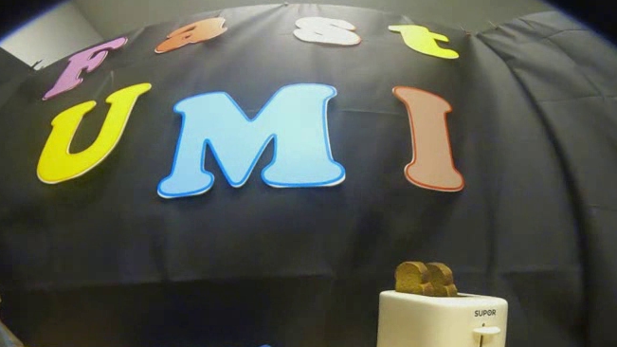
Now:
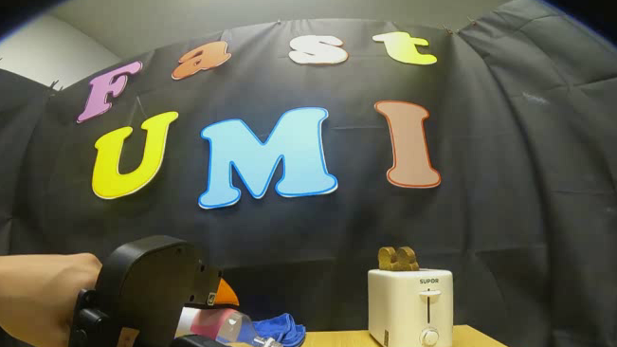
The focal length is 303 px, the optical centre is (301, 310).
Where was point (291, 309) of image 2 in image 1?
[272, 339]
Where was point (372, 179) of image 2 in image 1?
[386, 174]
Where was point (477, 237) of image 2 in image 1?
[502, 255]
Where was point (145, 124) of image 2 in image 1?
[111, 97]
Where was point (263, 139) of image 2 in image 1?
[250, 115]
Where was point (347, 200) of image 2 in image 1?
[353, 198]
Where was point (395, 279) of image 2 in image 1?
[438, 308]
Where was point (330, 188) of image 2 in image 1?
[334, 179]
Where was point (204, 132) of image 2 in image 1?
[178, 105]
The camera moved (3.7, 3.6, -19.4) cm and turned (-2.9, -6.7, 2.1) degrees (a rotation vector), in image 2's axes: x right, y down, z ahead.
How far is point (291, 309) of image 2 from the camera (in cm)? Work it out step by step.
In image 1: (272, 339)
Lens distortion: small
Corrected for the turn = (272, 339) rotated by (2.9, 6.7, -2.1) degrees = (308, 324)
Parallax in x = 308 − 291 = 17 px
Pixels from centre = 308 − 301 = 7 px
Depth = (focal length × move right − pixels from centre × move ahead) ÷ parallax = (303 × 3.7 − 7 × (-19.4)) ÷ 17 = (1121.1 − (-135.8)) ÷ 17 = 1256.9 ÷ 17 = 73.9 cm
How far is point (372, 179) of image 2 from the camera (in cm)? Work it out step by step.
In image 1: (386, 174)
Lens distortion: too large to triangulate
Depth ≈ 67.7 cm
